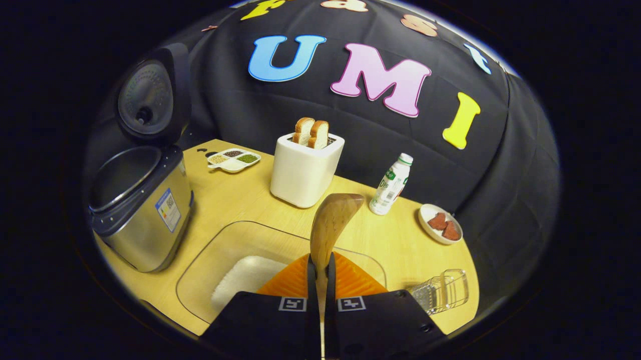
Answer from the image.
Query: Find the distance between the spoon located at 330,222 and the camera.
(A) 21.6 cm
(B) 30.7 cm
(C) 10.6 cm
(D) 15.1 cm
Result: (C)
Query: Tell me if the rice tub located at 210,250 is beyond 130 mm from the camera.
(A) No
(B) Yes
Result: (B)
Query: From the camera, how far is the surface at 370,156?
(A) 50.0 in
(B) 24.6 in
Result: (B)
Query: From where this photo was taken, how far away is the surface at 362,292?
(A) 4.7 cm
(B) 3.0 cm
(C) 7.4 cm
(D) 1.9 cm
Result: (C)
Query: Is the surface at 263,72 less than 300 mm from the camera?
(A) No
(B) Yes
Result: (A)
